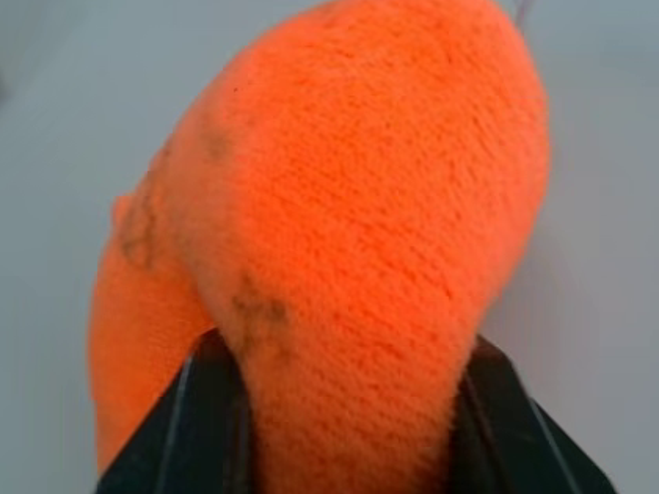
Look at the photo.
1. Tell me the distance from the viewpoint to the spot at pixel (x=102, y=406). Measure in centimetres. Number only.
11.1
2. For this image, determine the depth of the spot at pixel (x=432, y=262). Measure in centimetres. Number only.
6.9
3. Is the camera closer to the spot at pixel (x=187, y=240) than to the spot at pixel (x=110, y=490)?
no
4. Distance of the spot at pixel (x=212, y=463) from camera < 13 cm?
yes
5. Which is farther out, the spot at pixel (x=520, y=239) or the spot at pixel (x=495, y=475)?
spot at pixel (x=520, y=239)
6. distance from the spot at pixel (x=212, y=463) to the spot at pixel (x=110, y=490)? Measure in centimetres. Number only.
1.1
